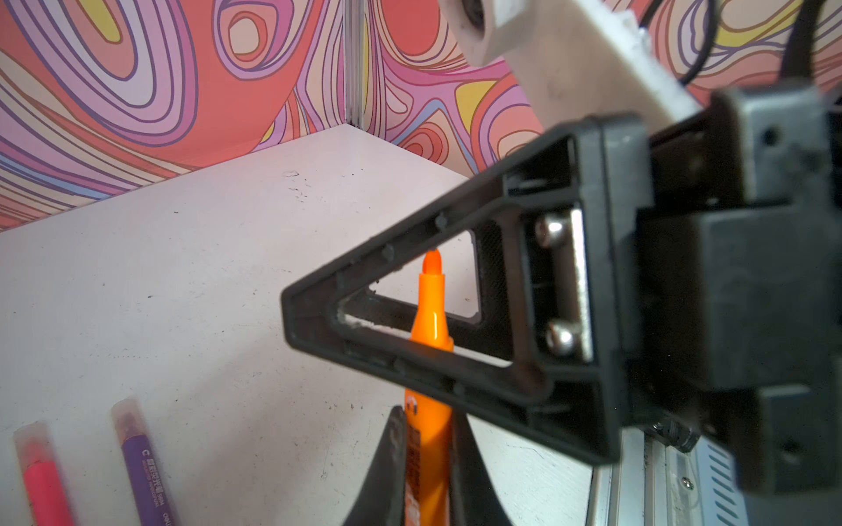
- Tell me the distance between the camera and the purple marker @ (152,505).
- about 0.209m
